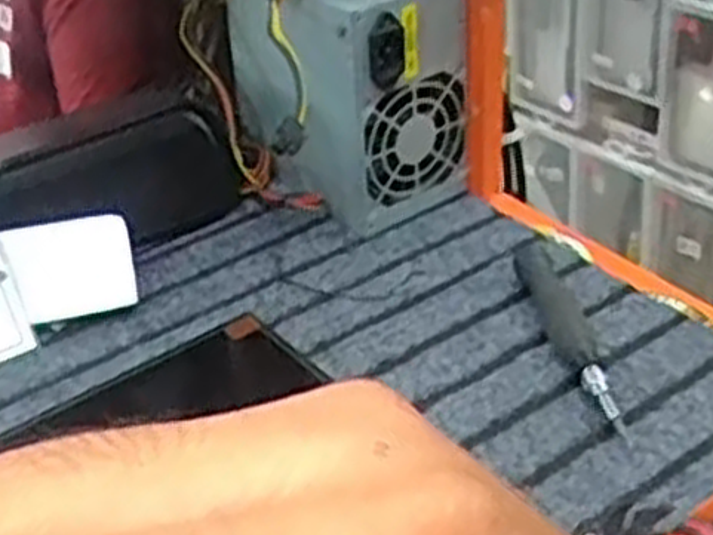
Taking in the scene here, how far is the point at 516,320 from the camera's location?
2.028ft

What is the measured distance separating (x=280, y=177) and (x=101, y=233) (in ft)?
0.533

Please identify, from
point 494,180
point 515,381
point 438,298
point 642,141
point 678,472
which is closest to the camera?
point 678,472

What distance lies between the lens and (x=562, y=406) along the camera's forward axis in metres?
0.562

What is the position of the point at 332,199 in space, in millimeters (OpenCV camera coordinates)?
(-15, -44, 716)

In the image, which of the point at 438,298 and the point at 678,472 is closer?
the point at 678,472

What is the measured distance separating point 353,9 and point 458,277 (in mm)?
167

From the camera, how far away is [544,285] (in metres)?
0.623

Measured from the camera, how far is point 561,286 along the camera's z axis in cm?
62.3

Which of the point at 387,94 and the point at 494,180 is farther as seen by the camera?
the point at 494,180

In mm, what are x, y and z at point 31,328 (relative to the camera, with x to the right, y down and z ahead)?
(-183, 34, 624)

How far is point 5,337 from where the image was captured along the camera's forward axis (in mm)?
616

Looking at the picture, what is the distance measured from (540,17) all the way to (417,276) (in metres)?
0.729

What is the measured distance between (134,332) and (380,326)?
0.457ft

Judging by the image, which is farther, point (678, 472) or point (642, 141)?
point (642, 141)

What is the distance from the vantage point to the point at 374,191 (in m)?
0.689

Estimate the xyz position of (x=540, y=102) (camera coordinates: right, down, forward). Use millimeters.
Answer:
(223, -200, 1362)

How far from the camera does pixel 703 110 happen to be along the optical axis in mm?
1175

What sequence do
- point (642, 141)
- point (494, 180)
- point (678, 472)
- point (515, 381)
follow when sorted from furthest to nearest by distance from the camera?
point (642, 141) → point (494, 180) → point (515, 381) → point (678, 472)

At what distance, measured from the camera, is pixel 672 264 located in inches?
51.40

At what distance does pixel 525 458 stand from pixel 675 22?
0.734 meters

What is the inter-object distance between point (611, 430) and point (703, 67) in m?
0.702

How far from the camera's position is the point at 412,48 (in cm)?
64.6
